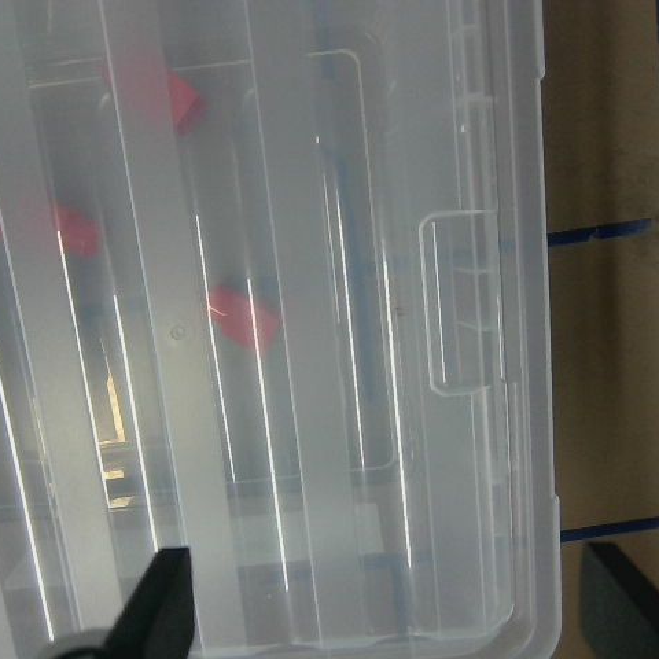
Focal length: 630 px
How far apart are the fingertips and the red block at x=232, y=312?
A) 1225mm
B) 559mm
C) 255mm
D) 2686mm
C

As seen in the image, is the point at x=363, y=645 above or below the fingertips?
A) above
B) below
B

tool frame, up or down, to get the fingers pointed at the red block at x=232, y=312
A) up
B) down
A

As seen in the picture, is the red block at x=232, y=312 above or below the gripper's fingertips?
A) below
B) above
B

